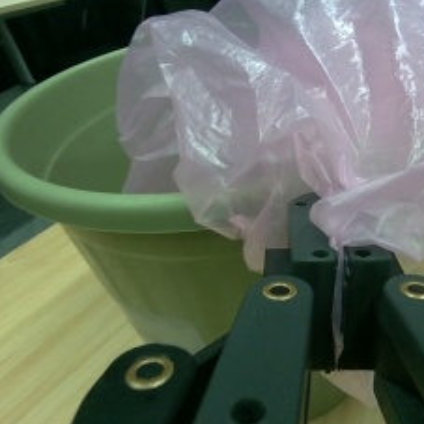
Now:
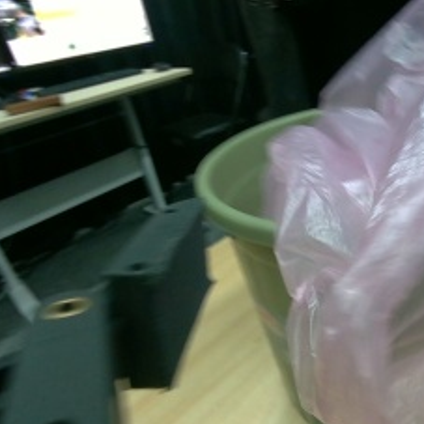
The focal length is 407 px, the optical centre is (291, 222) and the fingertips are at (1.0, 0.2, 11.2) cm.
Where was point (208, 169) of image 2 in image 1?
[8, 118]
